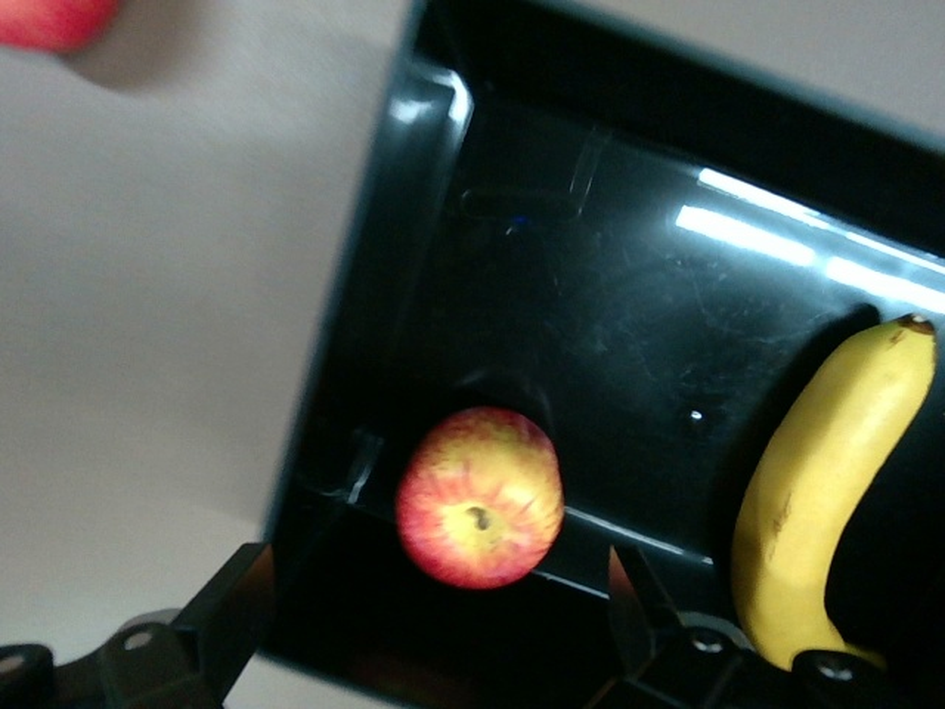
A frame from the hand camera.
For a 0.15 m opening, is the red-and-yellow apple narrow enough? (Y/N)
Y

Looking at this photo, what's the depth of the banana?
0.239 m

